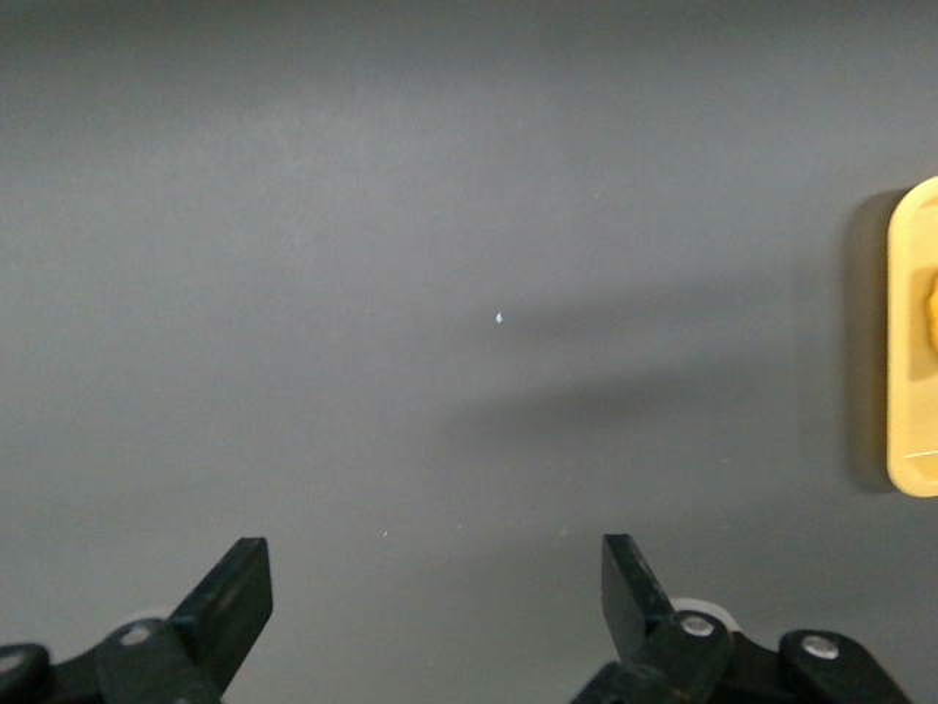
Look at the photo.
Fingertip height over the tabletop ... 31.4 cm.
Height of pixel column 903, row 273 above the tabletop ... 2.3 cm.
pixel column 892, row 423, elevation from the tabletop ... 2.0 cm.
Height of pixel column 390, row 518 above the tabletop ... 0.0 cm.
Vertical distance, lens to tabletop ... 45.9 cm.
